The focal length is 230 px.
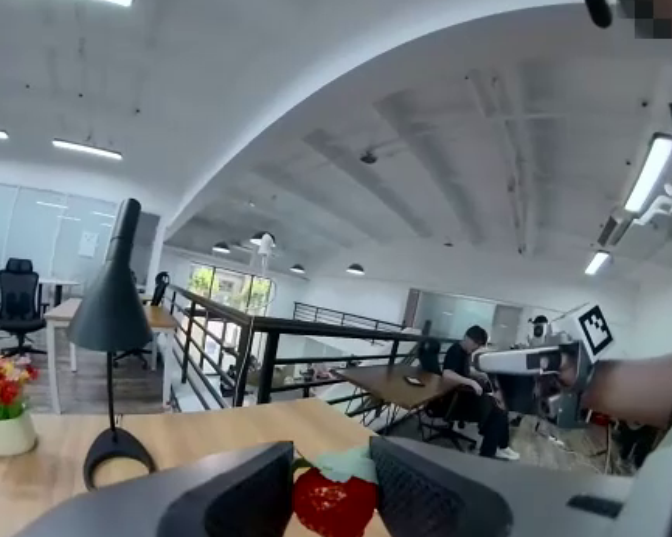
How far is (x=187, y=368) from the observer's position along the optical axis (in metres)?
1.899

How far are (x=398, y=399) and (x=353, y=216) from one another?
567.3 centimetres

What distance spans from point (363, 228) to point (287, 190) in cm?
259.6

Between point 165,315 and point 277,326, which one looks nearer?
point 277,326

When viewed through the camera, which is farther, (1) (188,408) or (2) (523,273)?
(2) (523,273)

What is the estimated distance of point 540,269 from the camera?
4.592 metres

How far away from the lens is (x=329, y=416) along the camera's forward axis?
0.720 m

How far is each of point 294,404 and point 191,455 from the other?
0.452 meters

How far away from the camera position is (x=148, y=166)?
13.354 ft

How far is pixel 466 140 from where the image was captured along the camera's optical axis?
2816mm

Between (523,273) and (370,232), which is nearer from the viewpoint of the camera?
(523,273)

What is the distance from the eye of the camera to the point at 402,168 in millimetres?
3922

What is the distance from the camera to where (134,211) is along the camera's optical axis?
389 millimetres

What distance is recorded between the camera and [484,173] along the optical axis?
3.279m

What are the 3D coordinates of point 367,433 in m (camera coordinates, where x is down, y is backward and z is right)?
(0.542, -0.645, 0.110)

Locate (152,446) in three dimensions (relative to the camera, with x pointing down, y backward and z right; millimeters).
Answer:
(381, -341, -423)

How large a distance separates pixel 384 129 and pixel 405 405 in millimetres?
3395

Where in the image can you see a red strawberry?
[336,508]
